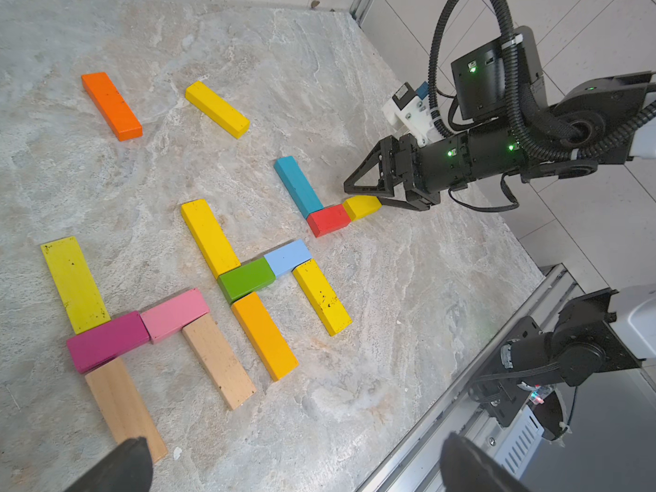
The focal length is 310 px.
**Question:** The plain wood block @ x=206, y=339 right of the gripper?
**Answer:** No

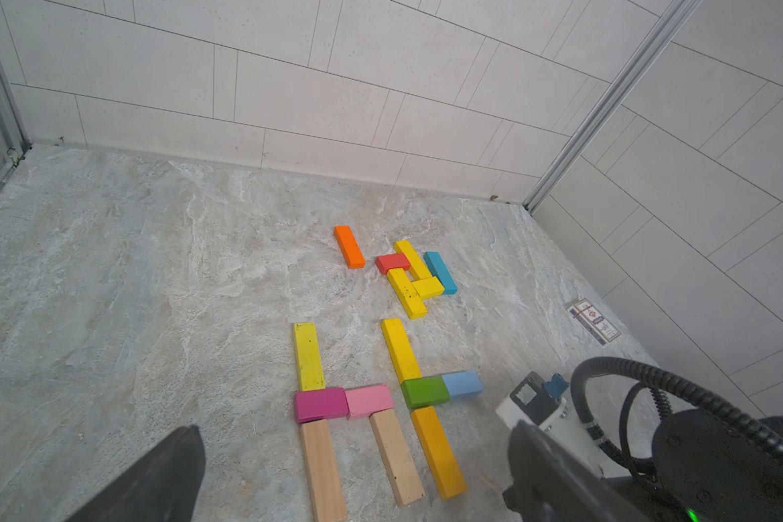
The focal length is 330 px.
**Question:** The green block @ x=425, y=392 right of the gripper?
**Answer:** Yes

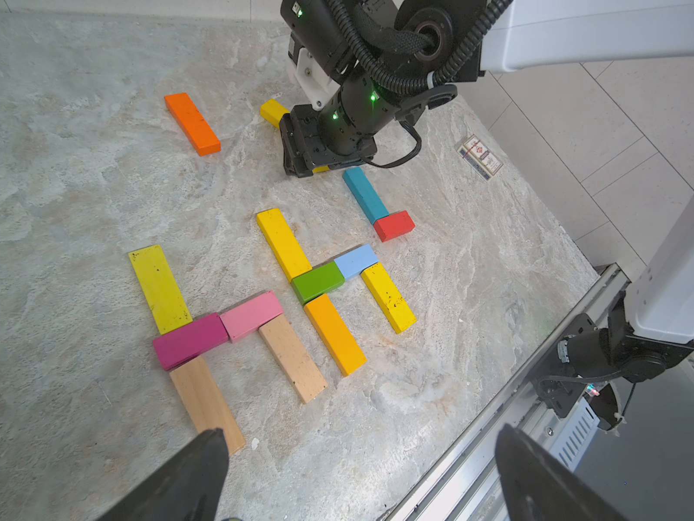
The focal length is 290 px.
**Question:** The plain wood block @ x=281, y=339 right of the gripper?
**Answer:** No

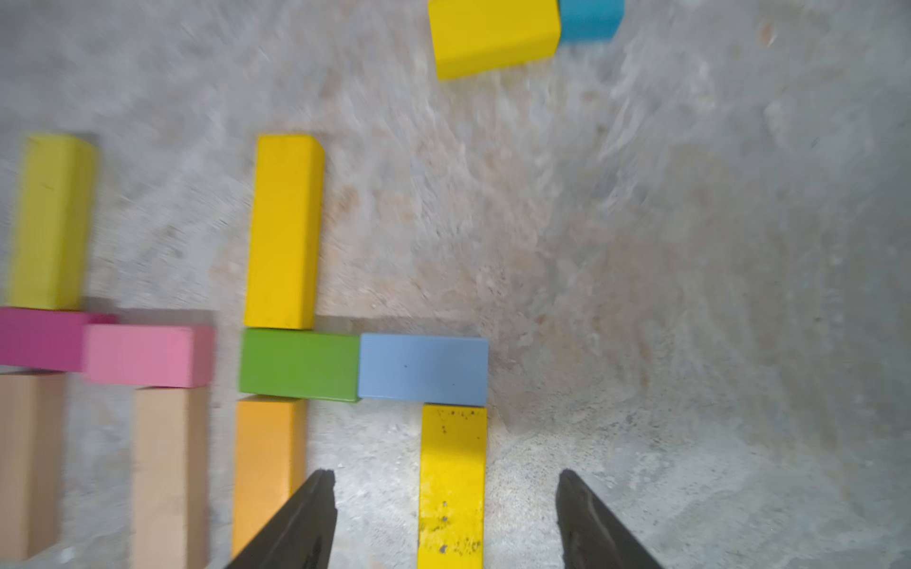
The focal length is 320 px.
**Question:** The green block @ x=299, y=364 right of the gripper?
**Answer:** No

